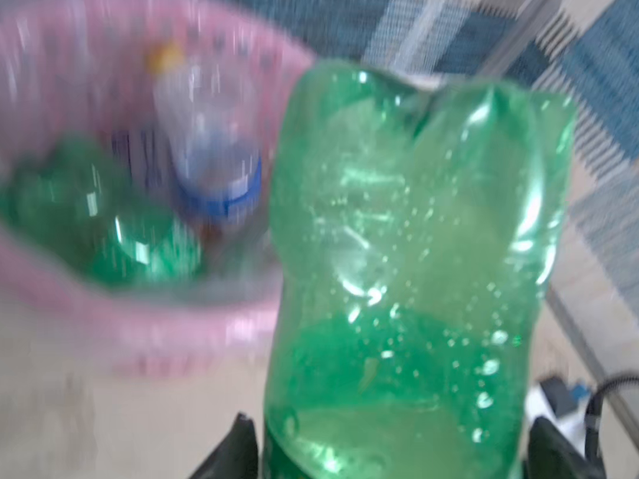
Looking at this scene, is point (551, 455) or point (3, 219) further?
point (3, 219)

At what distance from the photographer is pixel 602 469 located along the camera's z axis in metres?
0.363

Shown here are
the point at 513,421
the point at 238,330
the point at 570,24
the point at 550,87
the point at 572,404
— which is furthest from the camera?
the point at 550,87

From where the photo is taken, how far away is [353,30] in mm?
540

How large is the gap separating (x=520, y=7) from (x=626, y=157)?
0.306 m

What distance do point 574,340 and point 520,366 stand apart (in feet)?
2.548

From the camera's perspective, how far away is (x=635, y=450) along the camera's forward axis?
612 mm

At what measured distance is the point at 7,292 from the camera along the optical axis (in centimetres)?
21.1

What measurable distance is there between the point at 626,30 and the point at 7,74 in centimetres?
73.6

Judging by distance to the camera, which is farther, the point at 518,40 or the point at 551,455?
the point at 518,40

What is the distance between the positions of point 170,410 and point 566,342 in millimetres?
637

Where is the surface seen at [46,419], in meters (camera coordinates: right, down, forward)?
(-0.233, 0.146, 0.411)

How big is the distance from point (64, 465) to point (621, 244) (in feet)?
2.554

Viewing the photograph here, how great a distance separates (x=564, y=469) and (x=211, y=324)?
18.4 cm

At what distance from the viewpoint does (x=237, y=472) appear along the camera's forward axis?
0.087m

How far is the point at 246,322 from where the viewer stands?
0.232 meters

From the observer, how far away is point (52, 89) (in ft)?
1.012

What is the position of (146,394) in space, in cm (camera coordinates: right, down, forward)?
(-16.4, 14.0, 44.0)

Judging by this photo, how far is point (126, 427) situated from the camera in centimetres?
42.5

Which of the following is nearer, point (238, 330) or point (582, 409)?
point (238, 330)

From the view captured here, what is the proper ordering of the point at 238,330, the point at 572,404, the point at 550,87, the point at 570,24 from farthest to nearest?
1. the point at 550,87
2. the point at 570,24
3. the point at 572,404
4. the point at 238,330

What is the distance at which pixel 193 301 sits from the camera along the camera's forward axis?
23.6 cm

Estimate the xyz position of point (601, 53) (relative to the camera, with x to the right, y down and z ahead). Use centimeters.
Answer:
(46.2, -28.6, 55.8)
